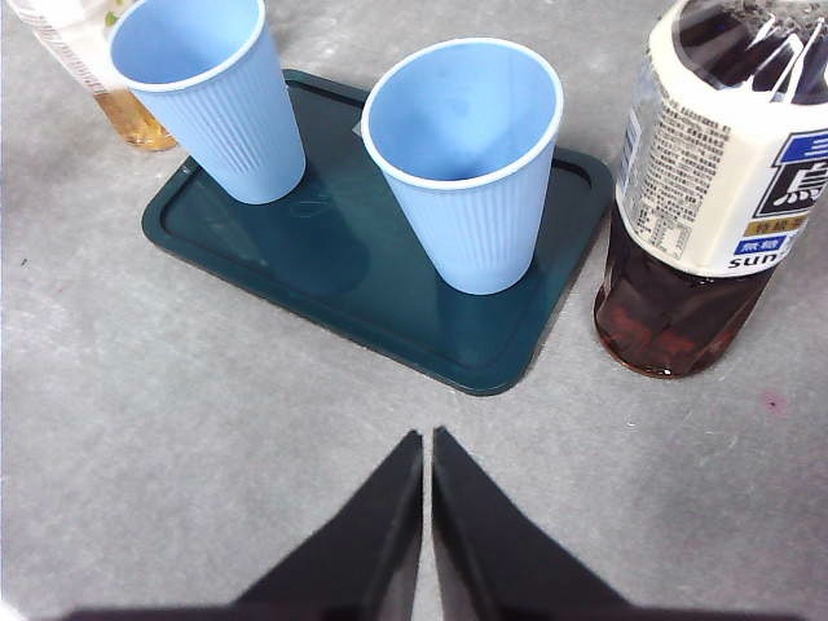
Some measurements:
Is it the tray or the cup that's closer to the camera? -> cup
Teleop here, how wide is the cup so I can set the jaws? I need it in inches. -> 3.1
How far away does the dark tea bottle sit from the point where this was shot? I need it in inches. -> 6.4
